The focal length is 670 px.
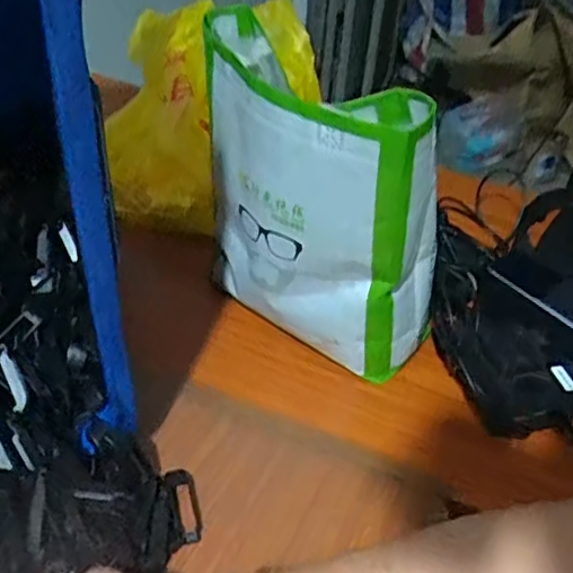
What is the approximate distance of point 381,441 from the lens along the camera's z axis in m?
0.528

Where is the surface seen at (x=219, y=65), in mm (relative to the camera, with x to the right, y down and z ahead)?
(-50, -164, 498)

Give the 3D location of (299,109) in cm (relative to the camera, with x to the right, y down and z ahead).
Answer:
(0.8, -11.4, 43.2)

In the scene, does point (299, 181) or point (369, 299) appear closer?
point (299, 181)

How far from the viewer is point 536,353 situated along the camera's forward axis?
550mm

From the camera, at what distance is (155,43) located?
79.9cm

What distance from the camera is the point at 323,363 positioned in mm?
571

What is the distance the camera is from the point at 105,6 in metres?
1.119

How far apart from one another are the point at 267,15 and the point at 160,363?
19.26 inches

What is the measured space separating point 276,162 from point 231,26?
6.10 inches

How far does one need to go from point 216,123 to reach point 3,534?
323mm

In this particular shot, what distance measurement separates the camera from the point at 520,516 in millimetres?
336

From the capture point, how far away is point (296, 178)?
1.497 ft

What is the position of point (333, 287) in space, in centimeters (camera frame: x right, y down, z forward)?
(3.6, 0.0, 51.4)

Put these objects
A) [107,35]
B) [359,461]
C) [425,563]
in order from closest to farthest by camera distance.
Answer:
[425,563]
[359,461]
[107,35]

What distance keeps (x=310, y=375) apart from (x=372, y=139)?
23.2 cm

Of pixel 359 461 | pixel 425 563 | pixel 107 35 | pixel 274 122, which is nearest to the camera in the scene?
pixel 425 563

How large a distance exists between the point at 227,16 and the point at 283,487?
37.5cm

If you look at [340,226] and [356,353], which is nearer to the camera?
[340,226]

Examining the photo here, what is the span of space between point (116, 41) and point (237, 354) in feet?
2.611

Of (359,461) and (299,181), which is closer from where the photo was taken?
(299,181)

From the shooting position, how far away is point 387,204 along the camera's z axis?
443 mm

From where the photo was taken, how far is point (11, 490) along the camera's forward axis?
39.8 cm
